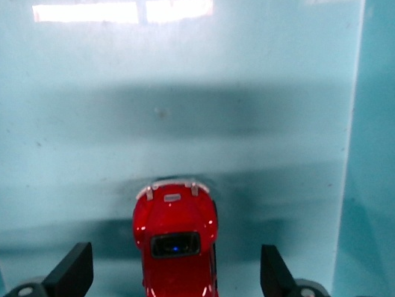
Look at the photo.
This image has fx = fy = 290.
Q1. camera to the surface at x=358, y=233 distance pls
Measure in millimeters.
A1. 171 millimeters.

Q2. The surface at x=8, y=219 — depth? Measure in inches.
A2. 6.7 inches.

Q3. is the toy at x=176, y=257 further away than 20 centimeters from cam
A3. No.

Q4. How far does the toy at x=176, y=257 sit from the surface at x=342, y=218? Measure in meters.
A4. 0.111 meters.

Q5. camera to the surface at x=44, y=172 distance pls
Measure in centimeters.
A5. 16.4 centimeters.

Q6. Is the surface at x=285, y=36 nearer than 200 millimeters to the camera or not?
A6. Yes.

